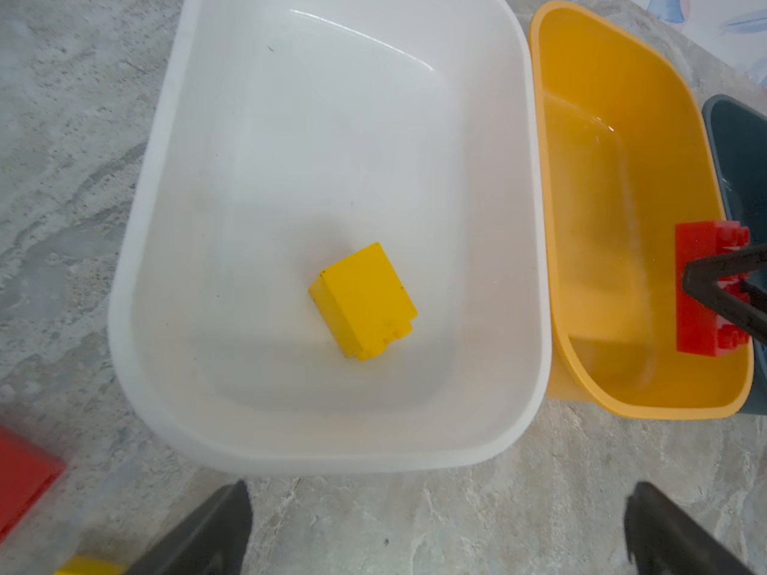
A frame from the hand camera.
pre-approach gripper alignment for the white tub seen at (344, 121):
Left by 0.052m, up by 0.055m.
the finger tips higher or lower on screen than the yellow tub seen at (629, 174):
Lower.
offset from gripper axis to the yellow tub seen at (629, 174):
Right by 0.167m, up by 0.003m.
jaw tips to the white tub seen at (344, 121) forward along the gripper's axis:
0.189m.
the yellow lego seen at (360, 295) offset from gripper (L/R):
Left by 0.033m.
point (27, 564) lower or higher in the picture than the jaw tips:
Lower.
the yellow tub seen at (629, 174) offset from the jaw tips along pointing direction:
0.279m.
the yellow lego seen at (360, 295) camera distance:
0.183m.
